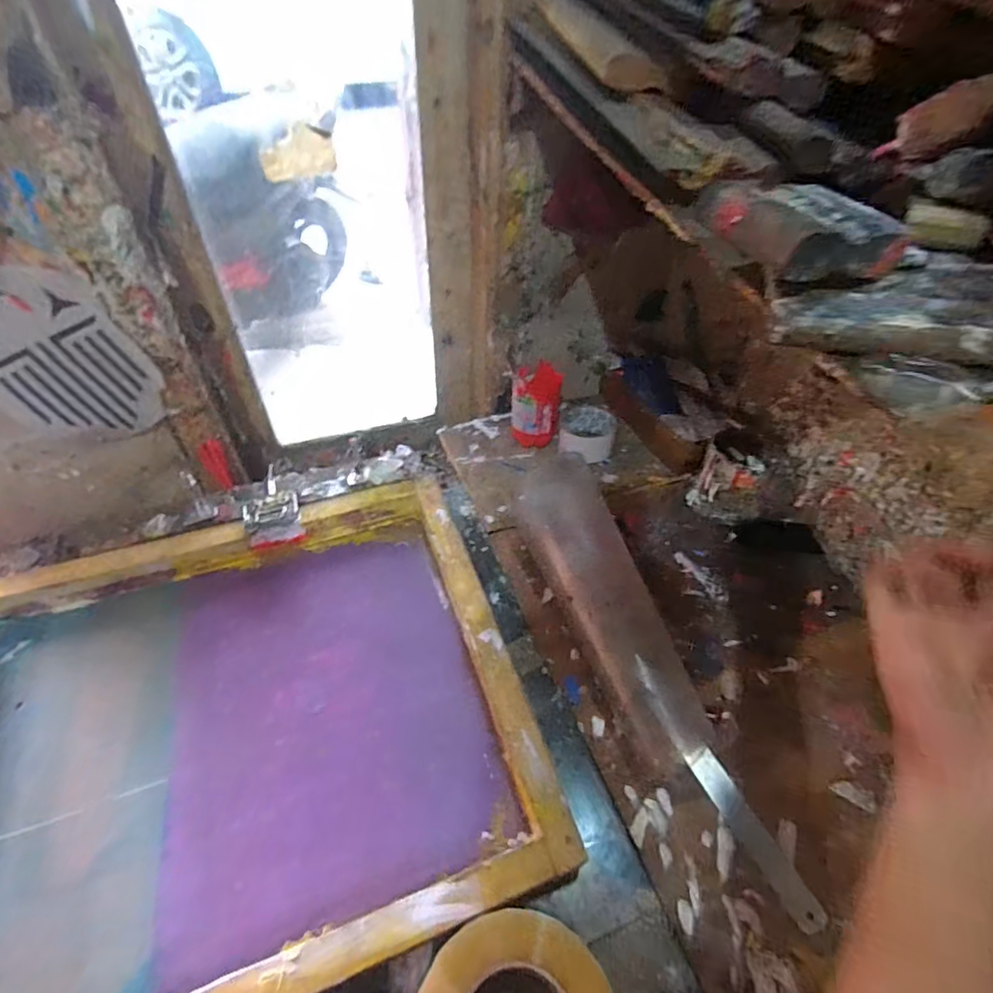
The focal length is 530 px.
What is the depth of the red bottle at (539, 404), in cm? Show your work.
Edges: (541, 360), (538, 448)
Physical span ≈ 13.2 cm
Span in pixels = √((541 − 538)² + (448 − 360)²) = 88 px
Distance = focal length × physical span / span in pixels = 530 × 13.2 / 88 = 79.5 cm
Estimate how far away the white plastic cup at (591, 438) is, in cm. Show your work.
Edges: (588, 404), (588, 464)
Physical span ≈ 9.2 cm
Span in pixels = 464 − 404 = 60 px
Distance = focal length × physical span / span in pixels = 530 × 9.2 / 60 = 81.3 cm
